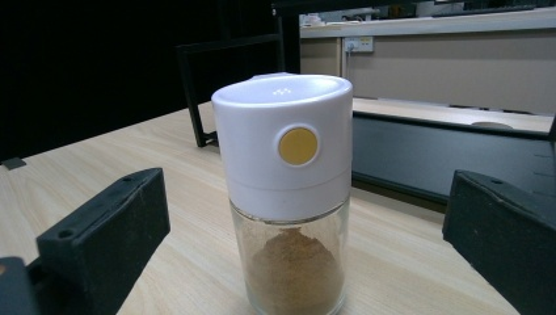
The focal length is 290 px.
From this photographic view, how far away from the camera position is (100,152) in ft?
1.470

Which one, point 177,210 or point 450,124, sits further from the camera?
point 450,124

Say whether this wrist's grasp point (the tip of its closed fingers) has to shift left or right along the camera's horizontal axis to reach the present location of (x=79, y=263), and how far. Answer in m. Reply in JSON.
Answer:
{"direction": "left", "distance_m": 0.048}

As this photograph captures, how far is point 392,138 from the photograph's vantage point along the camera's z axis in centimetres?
39.1

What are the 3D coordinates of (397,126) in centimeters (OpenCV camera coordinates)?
(18.2, -4.6, 42.9)

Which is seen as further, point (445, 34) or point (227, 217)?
point (445, 34)

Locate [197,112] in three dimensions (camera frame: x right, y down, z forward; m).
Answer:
(-0.120, -0.068, 0.427)

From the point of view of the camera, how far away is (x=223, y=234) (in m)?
0.252

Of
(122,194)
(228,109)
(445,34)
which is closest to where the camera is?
(122,194)

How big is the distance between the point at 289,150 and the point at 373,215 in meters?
0.172

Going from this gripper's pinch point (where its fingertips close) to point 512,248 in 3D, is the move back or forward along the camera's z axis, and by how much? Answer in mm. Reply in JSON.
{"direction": "back", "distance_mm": 40}

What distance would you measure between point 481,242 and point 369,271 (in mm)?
135

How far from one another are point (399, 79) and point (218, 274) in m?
1.671

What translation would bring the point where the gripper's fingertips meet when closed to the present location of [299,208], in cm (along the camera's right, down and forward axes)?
(0.1, 1.7, 1.9)

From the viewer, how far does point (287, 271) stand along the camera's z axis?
5.86 inches

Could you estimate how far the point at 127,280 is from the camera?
0.073 m

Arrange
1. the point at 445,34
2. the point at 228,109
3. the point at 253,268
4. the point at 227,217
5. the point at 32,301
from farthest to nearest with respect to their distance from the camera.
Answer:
the point at 445,34 → the point at 227,217 → the point at 253,268 → the point at 228,109 → the point at 32,301

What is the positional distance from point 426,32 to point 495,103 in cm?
48.6

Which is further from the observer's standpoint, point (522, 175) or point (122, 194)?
point (522, 175)

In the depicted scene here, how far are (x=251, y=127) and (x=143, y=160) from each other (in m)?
0.342

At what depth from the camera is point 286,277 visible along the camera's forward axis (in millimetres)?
151

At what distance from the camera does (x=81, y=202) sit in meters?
0.317

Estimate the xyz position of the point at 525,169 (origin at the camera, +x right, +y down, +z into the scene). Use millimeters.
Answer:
(267, 14, 305)

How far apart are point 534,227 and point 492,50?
164.8cm

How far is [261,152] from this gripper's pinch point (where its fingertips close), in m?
0.019

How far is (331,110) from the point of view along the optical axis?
117 mm

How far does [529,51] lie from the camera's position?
1.247 meters
